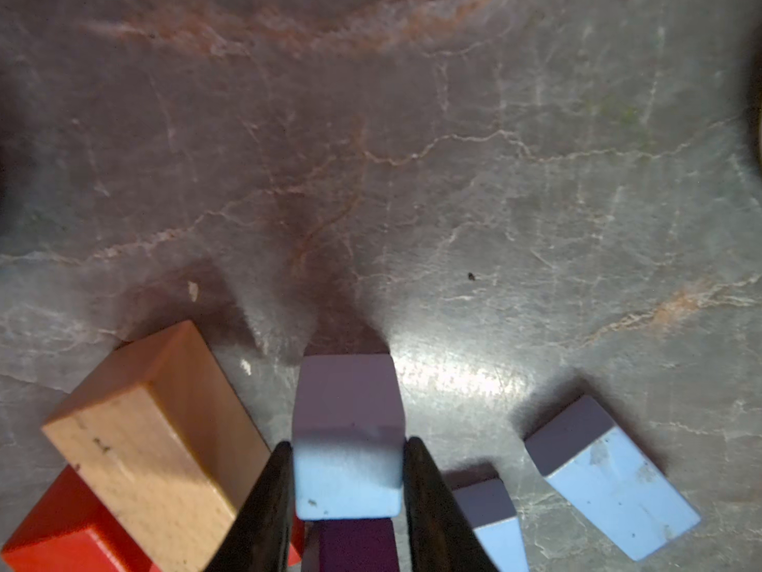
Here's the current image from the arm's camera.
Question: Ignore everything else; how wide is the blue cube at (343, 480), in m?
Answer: 0.029 m.

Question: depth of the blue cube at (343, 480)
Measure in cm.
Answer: 8.9 cm.

